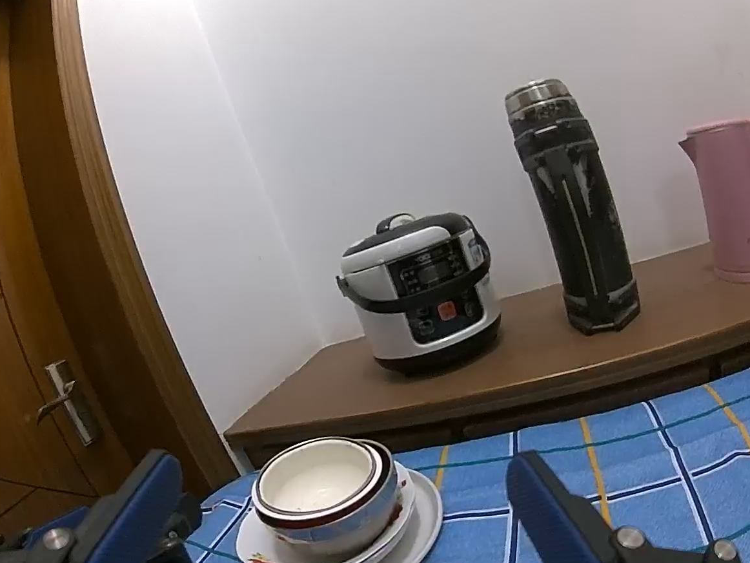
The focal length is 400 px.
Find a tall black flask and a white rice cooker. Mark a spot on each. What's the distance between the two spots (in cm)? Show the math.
Tall black flask: pixel (573, 211), depth ≈ 38.5 cm
White rice cooker: pixel (425, 294), depth ≈ 49.5 cm
Gap across the image ≈ 18.7 cm
Depth gap = 49.5 - 38.5 = 11.0 cm
Straight-line distance = √(gap across the image² + depth gap²) = √(18.7² + 11.0²) = 21.7 cm
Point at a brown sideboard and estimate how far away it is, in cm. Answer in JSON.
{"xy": [514, 377], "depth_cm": 43.2}
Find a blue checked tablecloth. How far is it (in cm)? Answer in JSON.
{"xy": [642, 460], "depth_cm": 26.4}
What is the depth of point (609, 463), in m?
0.285
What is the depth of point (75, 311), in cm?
56.7
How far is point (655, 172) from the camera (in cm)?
54.4
